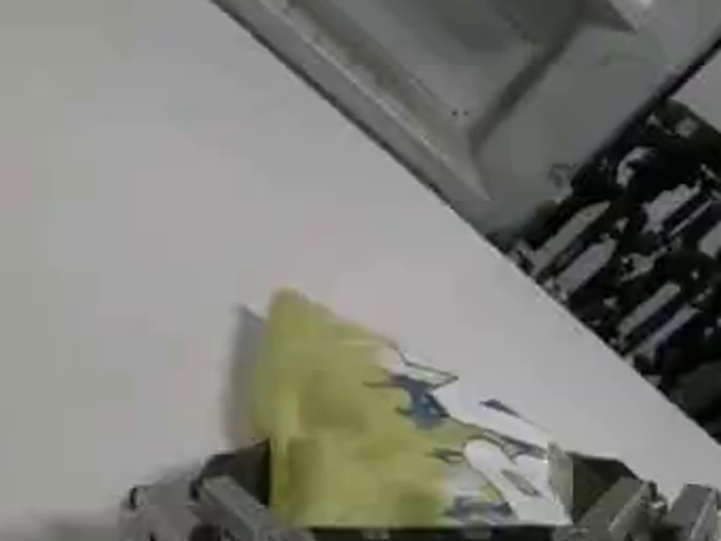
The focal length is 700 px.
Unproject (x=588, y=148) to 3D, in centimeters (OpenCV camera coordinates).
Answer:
(31.9, -17.0, 97.5)

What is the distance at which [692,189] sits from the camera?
1.177 metres

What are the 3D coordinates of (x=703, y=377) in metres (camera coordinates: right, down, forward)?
(0.773, 0.241, 1.547)

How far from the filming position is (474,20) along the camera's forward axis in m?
1.325

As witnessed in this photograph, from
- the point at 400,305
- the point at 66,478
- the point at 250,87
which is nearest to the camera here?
the point at 66,478

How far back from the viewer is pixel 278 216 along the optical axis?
1.189 feet

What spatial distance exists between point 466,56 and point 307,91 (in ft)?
2.838

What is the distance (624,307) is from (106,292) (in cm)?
126.2

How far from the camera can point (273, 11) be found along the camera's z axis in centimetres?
98.5

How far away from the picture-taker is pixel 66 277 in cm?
22.0

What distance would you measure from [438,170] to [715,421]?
33.76 inches

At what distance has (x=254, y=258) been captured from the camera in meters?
0.313

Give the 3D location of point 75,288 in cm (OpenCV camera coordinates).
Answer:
(-8.9, 0.6, 21.9)

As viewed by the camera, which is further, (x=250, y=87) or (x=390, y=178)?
(x=390, y=178)

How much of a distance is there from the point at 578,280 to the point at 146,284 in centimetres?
110.4

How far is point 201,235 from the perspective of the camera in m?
0.296

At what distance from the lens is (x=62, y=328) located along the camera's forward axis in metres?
0.204

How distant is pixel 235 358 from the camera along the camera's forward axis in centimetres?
25.1

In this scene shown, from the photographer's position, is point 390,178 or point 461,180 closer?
point 390,178

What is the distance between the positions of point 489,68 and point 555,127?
297 millimetres

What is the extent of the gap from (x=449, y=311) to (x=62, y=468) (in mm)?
300

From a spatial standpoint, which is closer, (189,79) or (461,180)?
(189,79)

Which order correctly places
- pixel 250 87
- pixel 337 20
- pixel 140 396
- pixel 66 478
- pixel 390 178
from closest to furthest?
1. pixel 66 478
2. pixel 140 396
3. pixel 250 87
4. pixel 390 178
5. pixel 337 20
